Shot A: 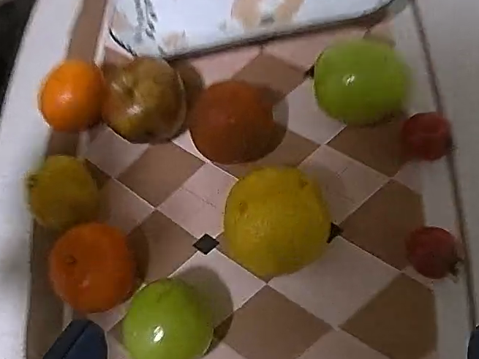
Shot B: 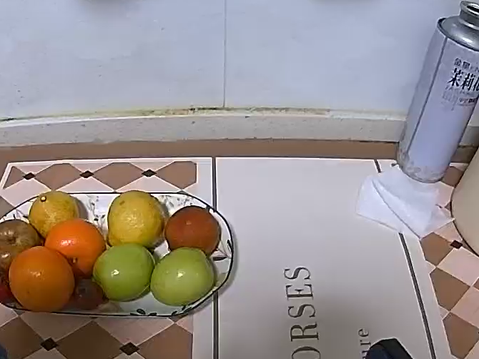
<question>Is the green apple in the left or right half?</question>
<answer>Left</answer>
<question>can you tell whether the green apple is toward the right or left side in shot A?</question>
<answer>Right</answer>
